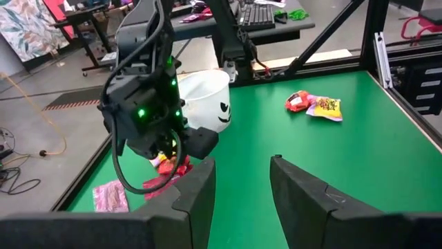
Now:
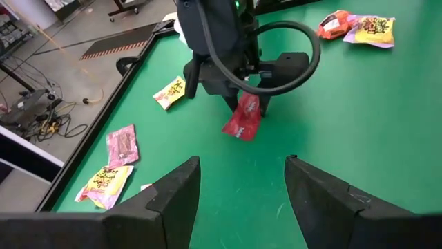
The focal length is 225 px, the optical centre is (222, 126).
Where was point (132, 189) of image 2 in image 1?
hidden
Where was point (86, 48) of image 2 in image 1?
[52, 99]
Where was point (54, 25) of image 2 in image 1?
[17, 74]
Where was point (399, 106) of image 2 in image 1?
[351, 165]
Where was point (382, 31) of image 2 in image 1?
[333, 109]
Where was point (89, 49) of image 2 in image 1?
[55, 100]
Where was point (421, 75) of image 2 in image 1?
[363, 142]
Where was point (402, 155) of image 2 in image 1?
hidden
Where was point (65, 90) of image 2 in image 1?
[20, 141]
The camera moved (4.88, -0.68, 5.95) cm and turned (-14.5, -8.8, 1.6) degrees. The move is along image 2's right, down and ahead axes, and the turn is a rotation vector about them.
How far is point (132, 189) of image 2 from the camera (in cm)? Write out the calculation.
Same point in image 1: hidden, so can't triangulate
Depth ≈ 37.4 cm
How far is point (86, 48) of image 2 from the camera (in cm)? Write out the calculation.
Same point in image 1: (52, 99)
Lens distortion: small
With the camera's turn undone = (52, 99) rotated by (14.5, 8.8, -1.6) degrees = (92, 48)
Parallax in x = 92 - 86 = 6 px, too small to triangulate
Depth ≈ 353.7 cm
